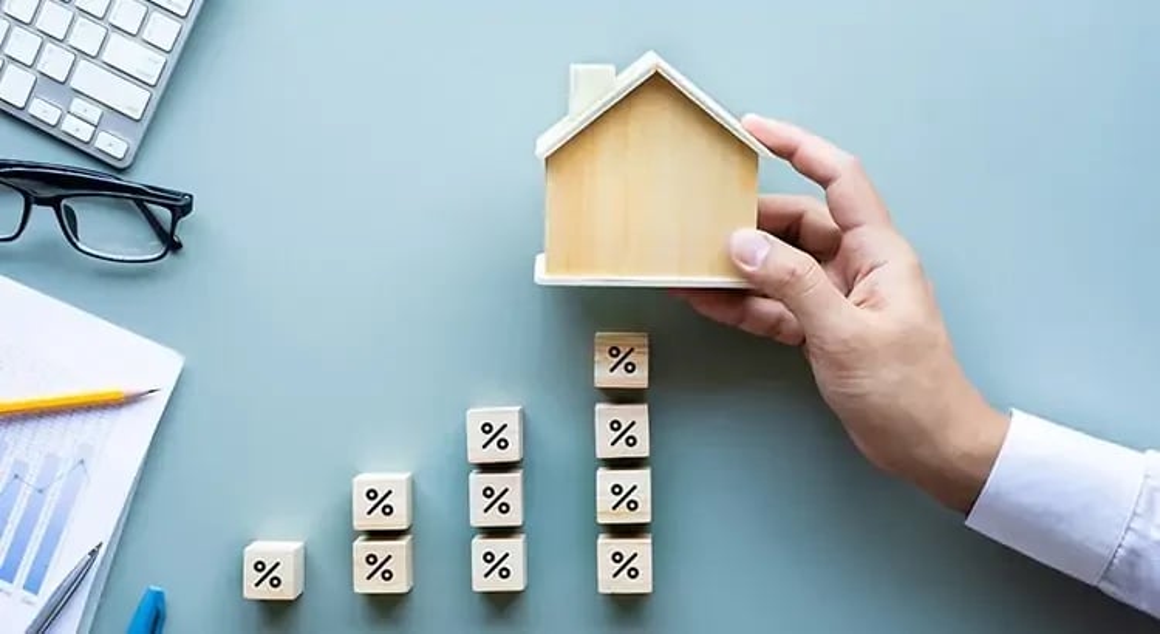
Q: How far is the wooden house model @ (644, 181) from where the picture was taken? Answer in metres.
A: 0.840 metres
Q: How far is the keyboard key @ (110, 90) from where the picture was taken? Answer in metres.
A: 0.916 metres
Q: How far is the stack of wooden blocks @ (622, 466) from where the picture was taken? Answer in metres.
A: 0.905 metres
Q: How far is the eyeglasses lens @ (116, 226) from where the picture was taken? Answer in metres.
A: 0.927 metres
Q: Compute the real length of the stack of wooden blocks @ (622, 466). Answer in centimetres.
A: 12.4 centimetres
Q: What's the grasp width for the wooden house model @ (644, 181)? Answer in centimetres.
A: 10.3 centimetres
